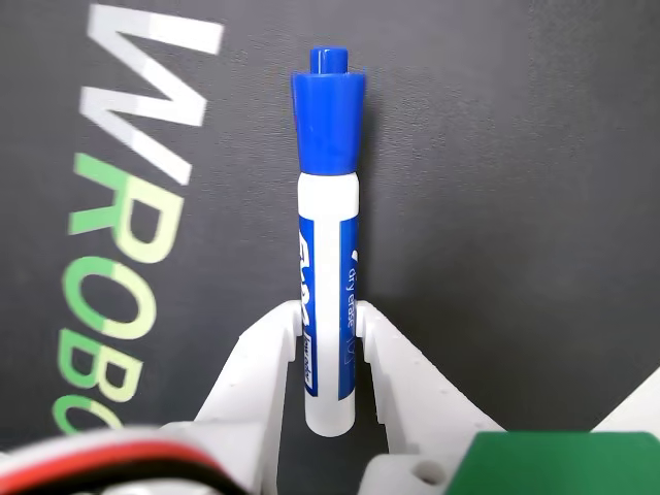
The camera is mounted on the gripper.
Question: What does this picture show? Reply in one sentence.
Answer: A blue and white Expo dry erase marker lies between two white gripper fingers on a dark surface printed with large white and green letters.

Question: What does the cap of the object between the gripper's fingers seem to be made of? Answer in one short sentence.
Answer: It seems to be made of plastic.

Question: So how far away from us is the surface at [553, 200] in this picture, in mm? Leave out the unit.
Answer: 101

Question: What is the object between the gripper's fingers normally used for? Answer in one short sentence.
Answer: It is used for writing on whiteboards.

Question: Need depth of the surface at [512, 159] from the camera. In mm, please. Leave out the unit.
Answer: 100

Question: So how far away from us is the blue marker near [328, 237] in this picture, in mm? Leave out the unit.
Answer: 96

